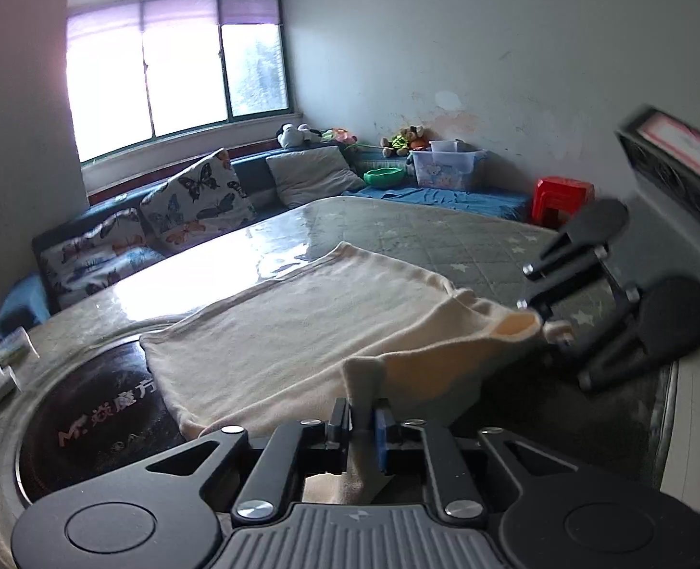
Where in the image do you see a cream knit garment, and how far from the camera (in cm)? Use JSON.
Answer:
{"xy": [300, 328], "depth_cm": 30.1}

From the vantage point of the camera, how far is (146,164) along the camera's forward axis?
7.270 ft

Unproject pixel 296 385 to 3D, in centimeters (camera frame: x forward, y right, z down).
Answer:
(21.7, -3.4, 6.3)

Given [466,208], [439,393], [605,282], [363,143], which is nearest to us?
[439,393]

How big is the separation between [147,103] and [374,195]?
6.297 feet

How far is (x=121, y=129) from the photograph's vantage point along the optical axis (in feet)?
6.890

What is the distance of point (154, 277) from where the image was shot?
0.486 metres

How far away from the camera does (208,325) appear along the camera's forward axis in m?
0.329

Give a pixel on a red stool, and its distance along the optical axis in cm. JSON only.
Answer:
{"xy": [563, 198], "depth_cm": 148.4}

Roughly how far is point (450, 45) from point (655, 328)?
2336 mm

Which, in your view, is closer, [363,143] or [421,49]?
[421,49]

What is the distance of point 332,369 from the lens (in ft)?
0.754

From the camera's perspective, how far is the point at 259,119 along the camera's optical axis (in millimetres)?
2777

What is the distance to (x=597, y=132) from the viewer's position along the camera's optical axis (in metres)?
1.432

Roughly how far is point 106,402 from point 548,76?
219.9 centimetres

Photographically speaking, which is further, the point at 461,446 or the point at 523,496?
the point at 461,446

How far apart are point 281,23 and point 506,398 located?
361.7cm

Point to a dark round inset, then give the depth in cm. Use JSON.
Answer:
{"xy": [89, 415], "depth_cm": 23.0}

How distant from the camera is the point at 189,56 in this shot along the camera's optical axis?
225.5 centimetres

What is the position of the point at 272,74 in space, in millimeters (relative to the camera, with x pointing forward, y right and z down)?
(2827, -711, -1944)

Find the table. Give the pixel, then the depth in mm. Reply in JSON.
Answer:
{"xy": [454, 236], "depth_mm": 484}
